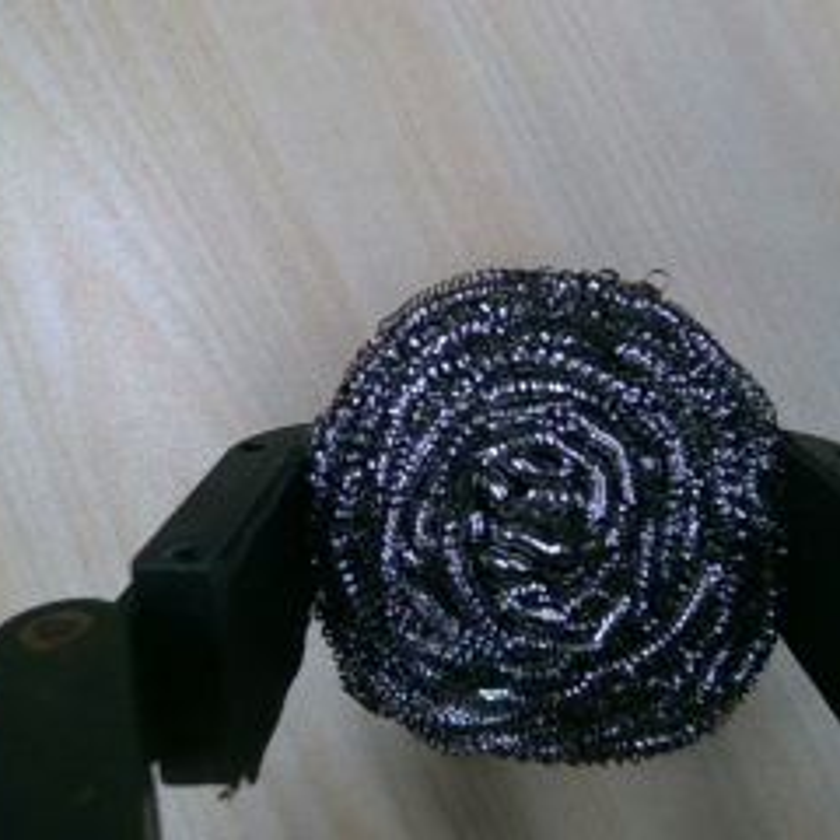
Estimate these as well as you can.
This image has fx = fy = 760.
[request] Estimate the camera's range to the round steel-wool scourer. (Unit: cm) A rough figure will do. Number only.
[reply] 7
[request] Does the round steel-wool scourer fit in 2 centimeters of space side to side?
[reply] Nope
